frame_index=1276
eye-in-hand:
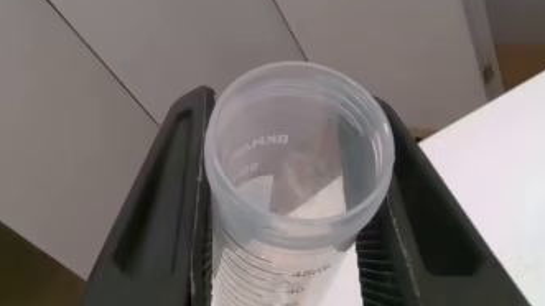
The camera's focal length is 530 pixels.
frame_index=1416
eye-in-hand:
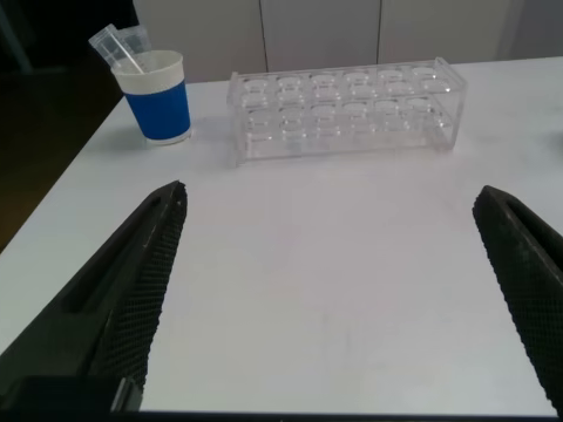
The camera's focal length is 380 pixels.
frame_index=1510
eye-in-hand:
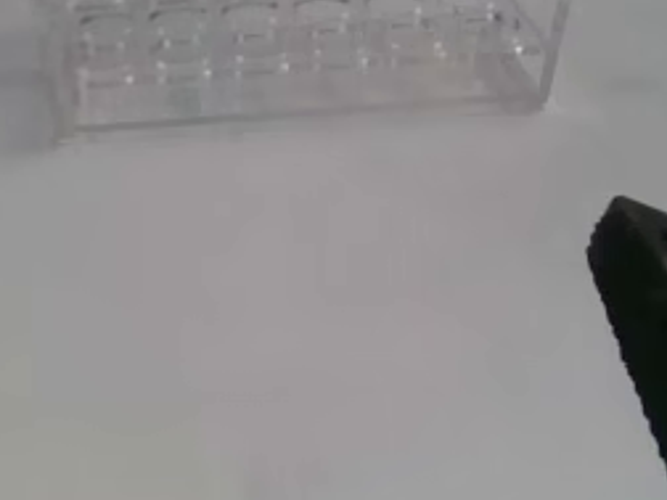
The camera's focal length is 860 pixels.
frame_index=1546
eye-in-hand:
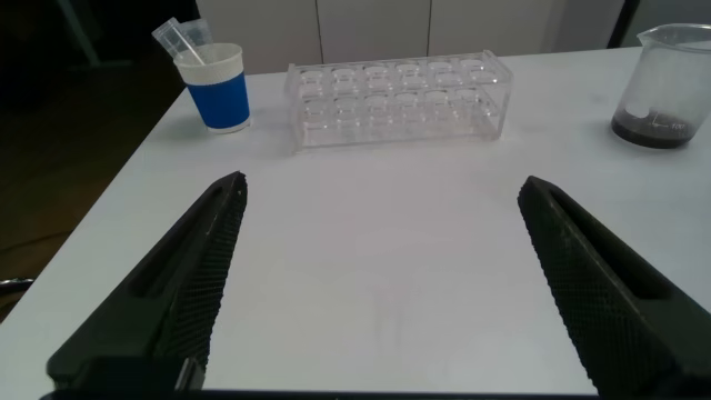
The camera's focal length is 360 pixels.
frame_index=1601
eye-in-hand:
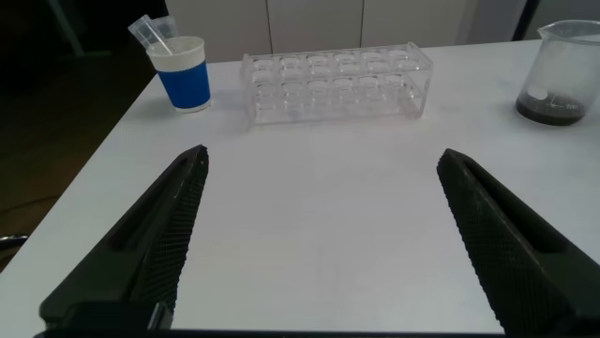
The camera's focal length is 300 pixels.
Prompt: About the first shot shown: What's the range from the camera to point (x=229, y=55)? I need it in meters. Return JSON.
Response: {"result_m": 1.251}

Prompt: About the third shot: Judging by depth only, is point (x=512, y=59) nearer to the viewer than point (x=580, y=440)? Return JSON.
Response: {"result": false}

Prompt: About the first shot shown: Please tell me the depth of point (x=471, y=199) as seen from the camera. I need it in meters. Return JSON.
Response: {"result_m": 0.391}

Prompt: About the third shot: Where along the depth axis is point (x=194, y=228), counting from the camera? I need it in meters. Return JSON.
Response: {"result_m": 0.354}

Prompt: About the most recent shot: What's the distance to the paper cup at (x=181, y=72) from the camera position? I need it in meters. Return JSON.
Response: {"result_m": 0.411}

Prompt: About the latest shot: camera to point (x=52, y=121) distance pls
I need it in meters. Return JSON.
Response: {"result_m": 2.030}

